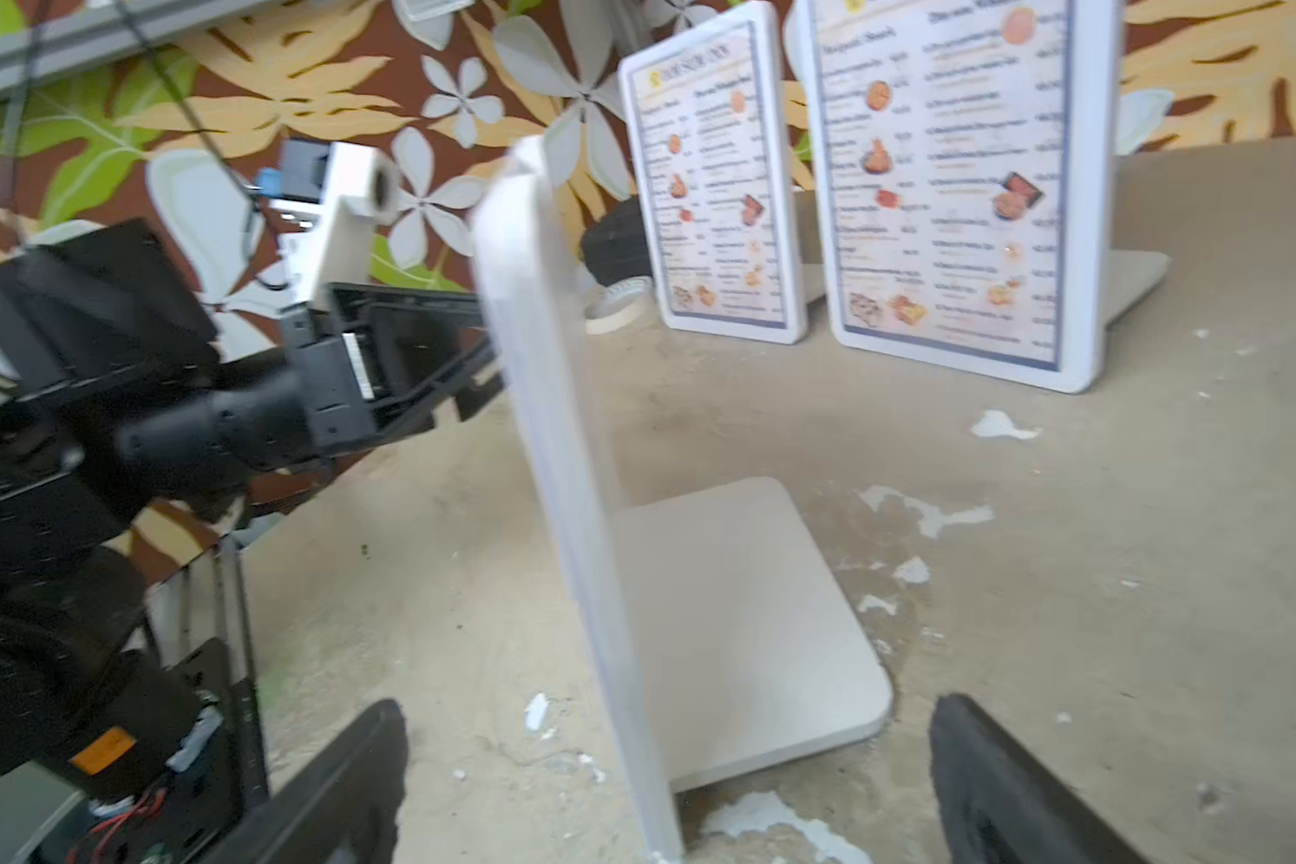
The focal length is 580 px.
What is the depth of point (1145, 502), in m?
0.246
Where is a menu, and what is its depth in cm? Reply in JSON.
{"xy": [943, 23], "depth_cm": 28.8}
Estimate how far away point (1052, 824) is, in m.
0.068
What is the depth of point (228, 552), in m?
0.593
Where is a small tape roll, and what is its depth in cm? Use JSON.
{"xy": [619, 305], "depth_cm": 67.4}
